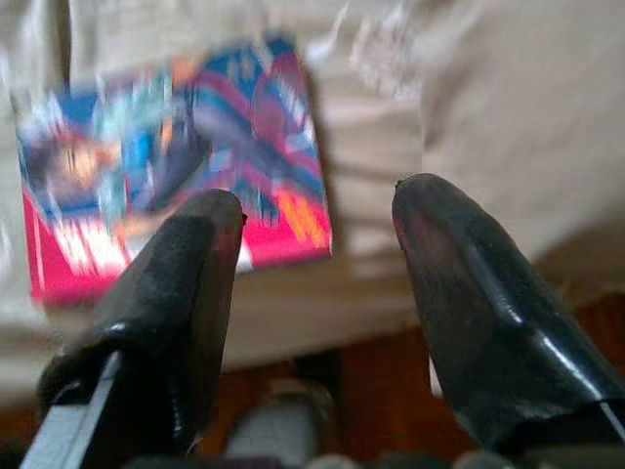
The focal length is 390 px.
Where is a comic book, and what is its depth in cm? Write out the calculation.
Pixel: (118, 150)
Endpoints: (23, 195), (316, 143)
Size in the image = √((316 − 23)² + (195 − 143)²) = 298 px
Real size ≈ 22.4 cm
Depth = focal length × real size / size in the image = 390 × 22.4 / 298 = 29.3 cm
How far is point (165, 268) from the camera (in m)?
0.061
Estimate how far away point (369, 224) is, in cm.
26.5
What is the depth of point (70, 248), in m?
0.283
